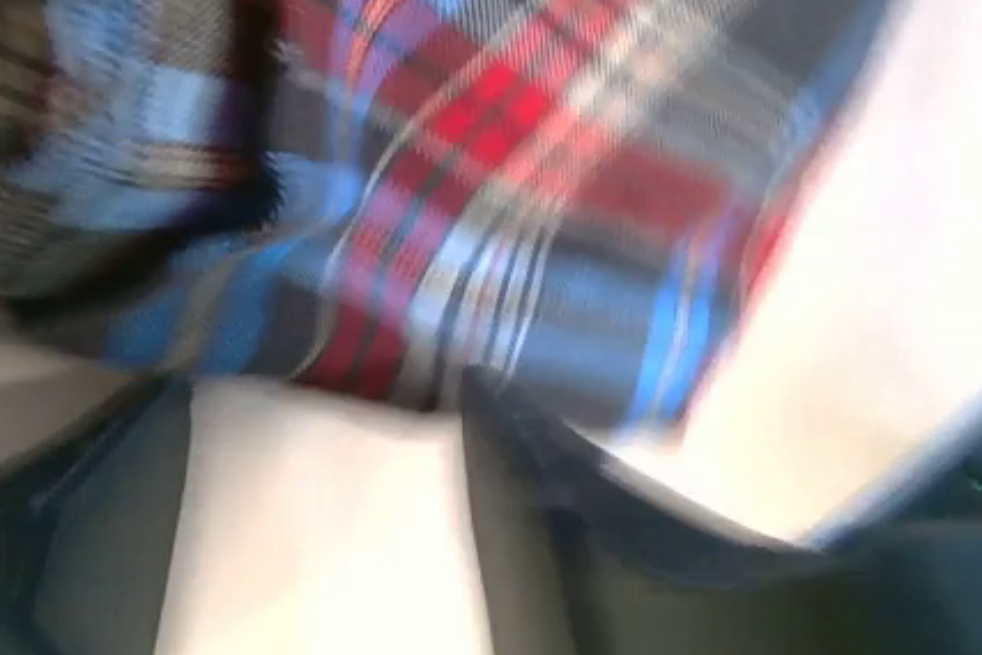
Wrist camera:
Input: What is the depth gap between the gripper fingertips and the plaid cloth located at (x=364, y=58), along the approach direction only? A rough figure will do. Reply in plain English.
Output: The approach-axis offset between the TCP and the plaid cloth is 27 mm.
Input: L/R offset to the plaid cloth from the tips? A rough figure will do. Reply in plain English.
Output: For the fingers to line up with the plaid cloth, the hand should shift 7 mm to the right.
